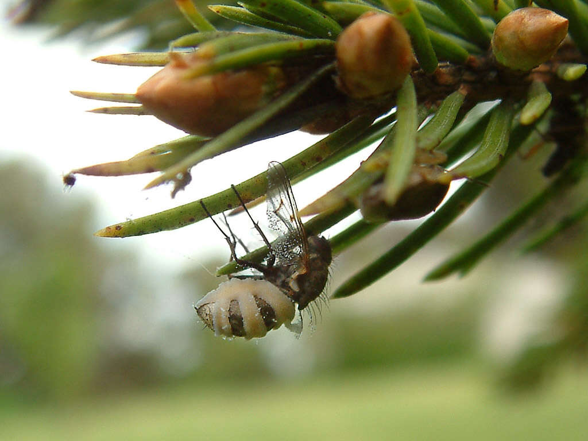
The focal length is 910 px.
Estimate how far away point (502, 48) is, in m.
0.047
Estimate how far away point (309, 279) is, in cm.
5.3
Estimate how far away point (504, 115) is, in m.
0.049
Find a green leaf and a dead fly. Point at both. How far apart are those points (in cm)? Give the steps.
Green leaf: at (243, 187), depth ≈ 4.6 cm
Dead fly: at (278, 269), depth ≈ 5.5 cm
Offset across the image ≈ 0.5 cm
Depth offset = 5.5 - 4.6 = 0.9 cm
Distance = sqrt(offset across the image^2 + depth offset^2) = sqrt(0.5^2 + 0.9^2) = 1.0 cm
